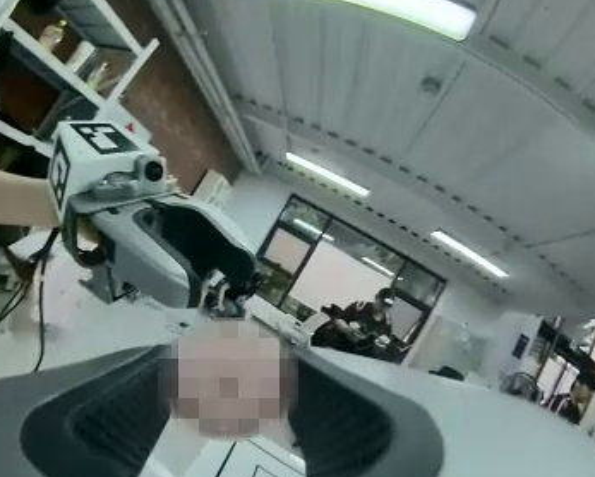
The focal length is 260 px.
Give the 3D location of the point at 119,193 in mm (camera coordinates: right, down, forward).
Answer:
(-140, -35, 171)

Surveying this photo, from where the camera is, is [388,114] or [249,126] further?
[249,126]

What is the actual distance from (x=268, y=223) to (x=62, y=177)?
494.2 cm

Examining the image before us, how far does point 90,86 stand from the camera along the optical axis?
1055 mm

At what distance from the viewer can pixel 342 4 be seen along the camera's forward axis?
4.111ft

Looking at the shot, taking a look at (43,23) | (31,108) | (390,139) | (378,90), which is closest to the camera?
(43,23)

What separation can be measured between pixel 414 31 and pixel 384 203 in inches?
126.91

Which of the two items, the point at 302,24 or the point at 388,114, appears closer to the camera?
the point at 302,24

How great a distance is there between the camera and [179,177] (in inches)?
131.54

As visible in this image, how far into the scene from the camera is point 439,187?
307.2 cm

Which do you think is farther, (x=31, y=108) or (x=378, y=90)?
(x=378, y=90)

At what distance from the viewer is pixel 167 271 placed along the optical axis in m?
0.133

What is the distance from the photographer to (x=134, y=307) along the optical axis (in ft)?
7.405

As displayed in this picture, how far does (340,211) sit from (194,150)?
2.942 m

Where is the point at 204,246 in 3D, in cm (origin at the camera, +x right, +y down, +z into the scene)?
(-7.3, 0.7, 19.7)

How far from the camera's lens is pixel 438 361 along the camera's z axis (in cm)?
432.3

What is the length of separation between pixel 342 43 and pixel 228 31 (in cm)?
120.7

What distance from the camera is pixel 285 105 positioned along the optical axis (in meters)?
3.076

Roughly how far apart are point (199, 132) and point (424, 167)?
2.915 metres

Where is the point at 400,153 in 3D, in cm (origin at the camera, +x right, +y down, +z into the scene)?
(120.1, -94.0, 290.2)

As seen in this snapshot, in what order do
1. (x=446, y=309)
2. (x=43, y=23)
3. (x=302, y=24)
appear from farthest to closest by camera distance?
(x=446, y=309) → (x=302, y=24) → (x=43, y=23)

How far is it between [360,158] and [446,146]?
1063 mm

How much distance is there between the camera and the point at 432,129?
226.5cm
